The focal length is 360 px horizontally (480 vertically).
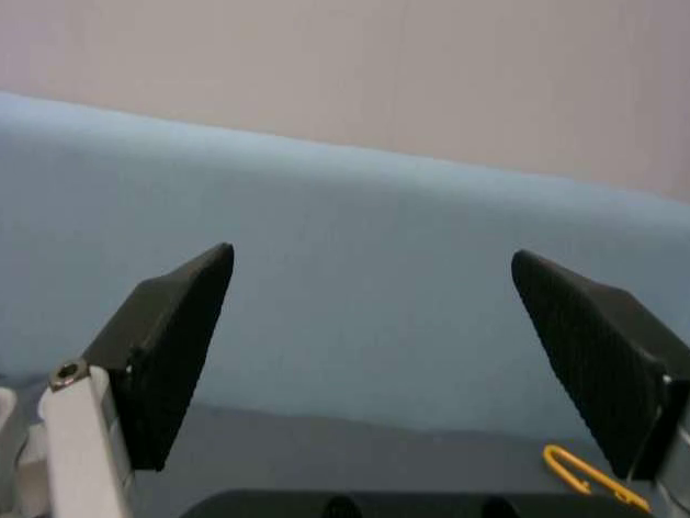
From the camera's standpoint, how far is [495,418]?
68.4cm

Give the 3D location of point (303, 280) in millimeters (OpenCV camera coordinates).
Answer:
(-71, 27, 606)

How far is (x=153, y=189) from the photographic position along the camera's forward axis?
1.864 ft

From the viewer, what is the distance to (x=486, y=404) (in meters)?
0.68

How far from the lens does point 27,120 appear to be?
1.787 feet

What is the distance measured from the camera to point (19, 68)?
0.57m

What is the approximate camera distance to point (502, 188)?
60.4 cm

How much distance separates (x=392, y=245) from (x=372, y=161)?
0.355 feet

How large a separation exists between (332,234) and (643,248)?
55.0 centimetres

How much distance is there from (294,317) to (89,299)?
0.35 meters

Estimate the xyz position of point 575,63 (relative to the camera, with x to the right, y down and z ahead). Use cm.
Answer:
(37.9, -24.2, 58.8)

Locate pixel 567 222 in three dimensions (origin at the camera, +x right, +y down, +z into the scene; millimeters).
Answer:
(386, -48, 619)

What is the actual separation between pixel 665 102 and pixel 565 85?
0.567 ft

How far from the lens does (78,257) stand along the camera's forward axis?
1.929 ft

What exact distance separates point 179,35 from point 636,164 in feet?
2.61

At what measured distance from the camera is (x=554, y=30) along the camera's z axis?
1.888 ft

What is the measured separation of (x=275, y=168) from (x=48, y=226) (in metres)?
0.38

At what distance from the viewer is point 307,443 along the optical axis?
58.8 cm
